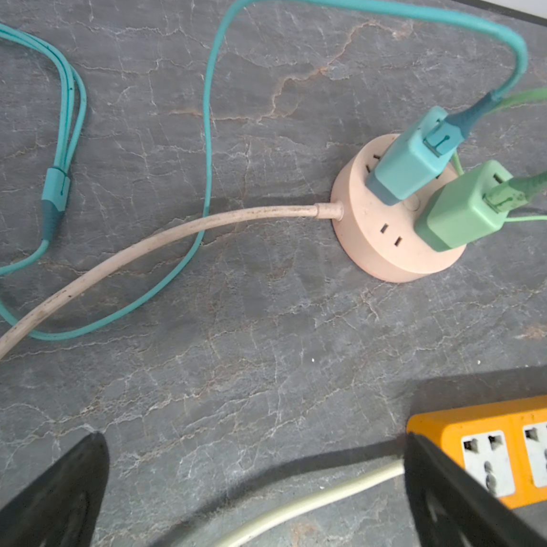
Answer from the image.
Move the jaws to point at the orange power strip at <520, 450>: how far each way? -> Right 6.7 inches and down 4.0 inches
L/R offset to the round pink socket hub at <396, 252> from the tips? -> Right 3.8 inches
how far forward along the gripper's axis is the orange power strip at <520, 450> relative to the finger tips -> Approximately 2.7 inches
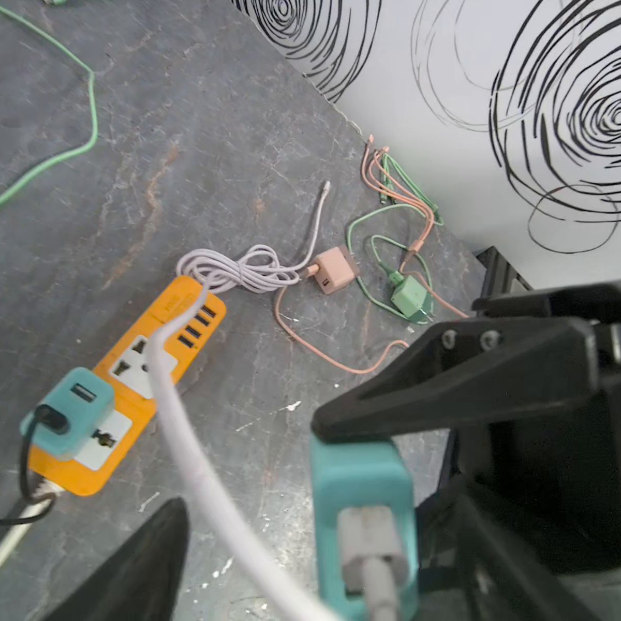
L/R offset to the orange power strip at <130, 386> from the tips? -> Left 5.2 inches
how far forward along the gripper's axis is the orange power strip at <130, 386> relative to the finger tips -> Approximately 5.3 inches
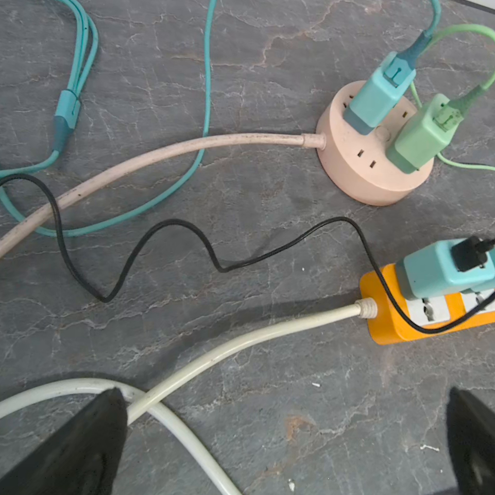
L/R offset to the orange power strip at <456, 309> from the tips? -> Right 4.9 inches
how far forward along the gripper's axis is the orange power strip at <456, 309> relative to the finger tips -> Approximately 5.0 inches
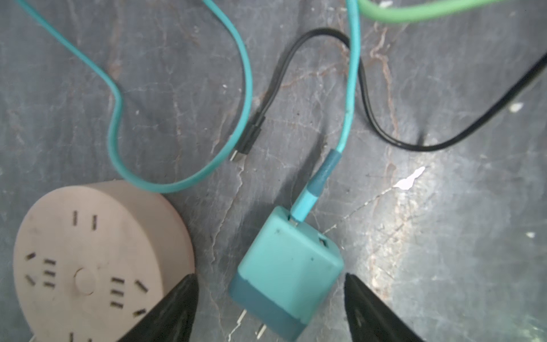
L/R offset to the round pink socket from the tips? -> Left 3.8 inches
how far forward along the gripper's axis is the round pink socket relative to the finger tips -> Approximately 0.4 inches
